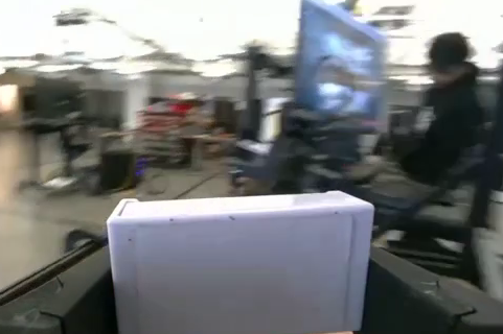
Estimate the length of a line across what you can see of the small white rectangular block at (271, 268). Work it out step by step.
Real size ~ 6.1 cm
Opposite edges: (113, 275), (367, 265)
Apparent size = sqrt((367 - 113)**2 + (275 - 265)**2) = 254 px
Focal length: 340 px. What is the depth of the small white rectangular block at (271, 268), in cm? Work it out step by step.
Depth = focal length * real size / apparent size = 340 * 6.1 / 254 = 8.2 cm
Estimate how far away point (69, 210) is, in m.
3.66
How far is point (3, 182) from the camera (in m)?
4.25
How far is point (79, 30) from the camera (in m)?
4.72
